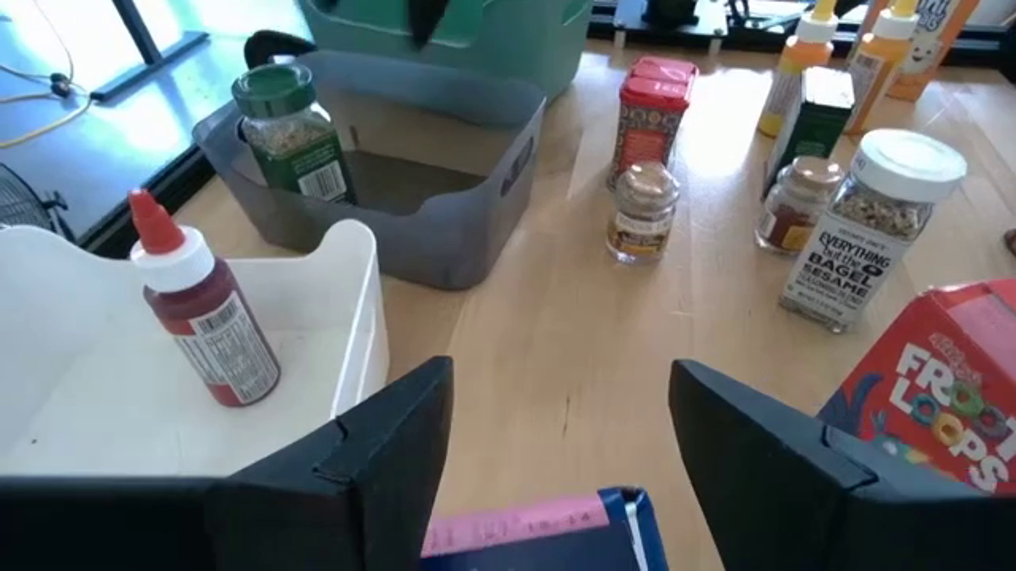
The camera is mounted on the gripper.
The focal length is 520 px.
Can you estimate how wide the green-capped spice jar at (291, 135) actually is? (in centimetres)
Approximately 4.9 cm
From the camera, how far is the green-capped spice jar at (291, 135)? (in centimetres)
Approximately 30.1 cm
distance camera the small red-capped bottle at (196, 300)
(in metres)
Approximately 0.217 m
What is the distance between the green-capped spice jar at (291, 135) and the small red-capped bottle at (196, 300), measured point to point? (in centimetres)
Approximately 12.7 cm
